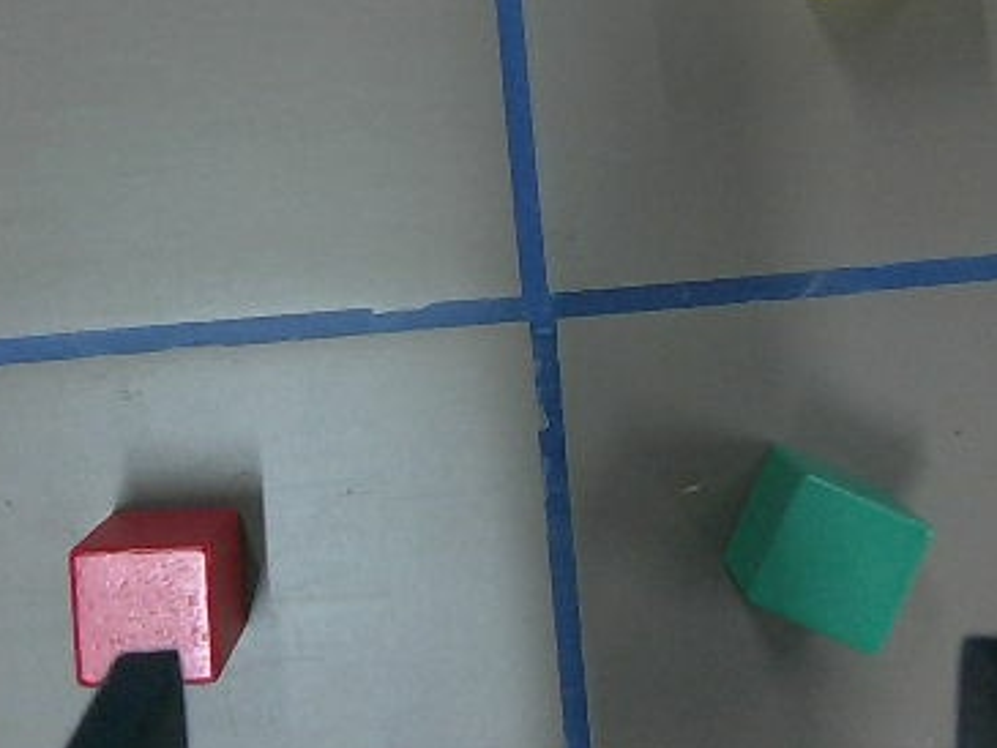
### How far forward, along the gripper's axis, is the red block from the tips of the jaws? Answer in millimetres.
Looks like 266mm.

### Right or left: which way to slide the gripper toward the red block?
Left!

